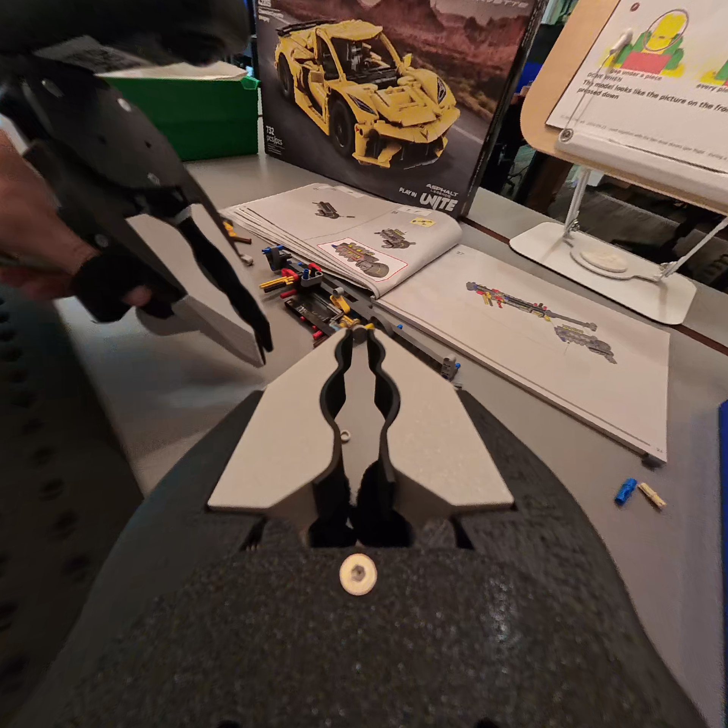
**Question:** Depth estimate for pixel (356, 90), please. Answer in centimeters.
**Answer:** 42.9 centimeters.

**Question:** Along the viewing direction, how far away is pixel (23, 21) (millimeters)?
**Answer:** 114 millimeters.

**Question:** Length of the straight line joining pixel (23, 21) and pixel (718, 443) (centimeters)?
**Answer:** 47.6 centimeters.

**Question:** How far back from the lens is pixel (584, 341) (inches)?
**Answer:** 12.2 inches.

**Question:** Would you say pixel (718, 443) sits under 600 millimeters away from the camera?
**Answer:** Yes.

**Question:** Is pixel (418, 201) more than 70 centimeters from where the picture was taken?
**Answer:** No.

